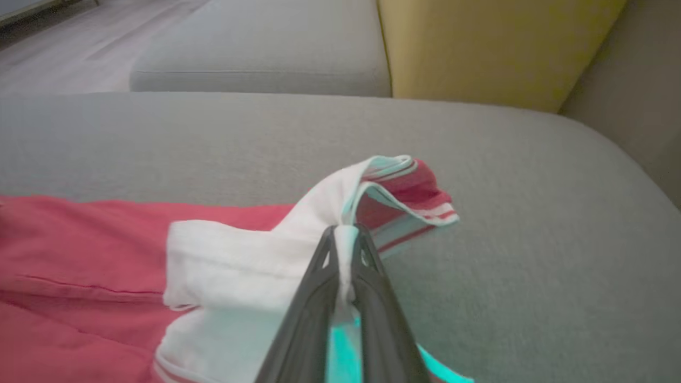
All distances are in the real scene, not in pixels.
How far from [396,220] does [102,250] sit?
0.685ft

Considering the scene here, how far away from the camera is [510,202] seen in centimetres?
23.9

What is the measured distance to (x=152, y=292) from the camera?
166 millimetres

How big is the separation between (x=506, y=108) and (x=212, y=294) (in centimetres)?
44.6

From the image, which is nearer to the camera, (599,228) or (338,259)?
(338,259)

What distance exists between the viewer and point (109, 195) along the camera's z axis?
9.23 inches

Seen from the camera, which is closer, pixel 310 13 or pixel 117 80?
pixel 310 13

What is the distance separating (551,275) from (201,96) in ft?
1.474

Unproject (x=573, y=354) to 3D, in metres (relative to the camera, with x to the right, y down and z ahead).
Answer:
(0.148, 0.103, 0.154)

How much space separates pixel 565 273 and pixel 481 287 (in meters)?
0.070

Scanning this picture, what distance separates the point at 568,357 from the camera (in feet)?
0.500

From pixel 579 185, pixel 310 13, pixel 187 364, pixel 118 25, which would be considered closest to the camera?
pixel 187 364

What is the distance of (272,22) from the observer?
0.632 m

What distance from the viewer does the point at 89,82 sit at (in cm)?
126.4

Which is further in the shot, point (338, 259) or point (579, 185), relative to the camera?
point (579, 185)

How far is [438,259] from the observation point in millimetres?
198

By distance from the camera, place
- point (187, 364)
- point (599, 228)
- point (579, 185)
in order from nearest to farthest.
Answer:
point (187, 364)
point (599, 228)
point (579, 185)

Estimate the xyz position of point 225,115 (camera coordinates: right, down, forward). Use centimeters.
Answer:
(-14.1, -9.3, 33.3)

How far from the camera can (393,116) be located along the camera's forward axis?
1.123ft

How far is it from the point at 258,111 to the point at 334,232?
0.292 m

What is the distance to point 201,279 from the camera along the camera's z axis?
135 mm

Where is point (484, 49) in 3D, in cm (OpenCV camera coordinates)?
(22.6, -22.2, 42.5)

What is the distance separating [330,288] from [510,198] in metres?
0.233
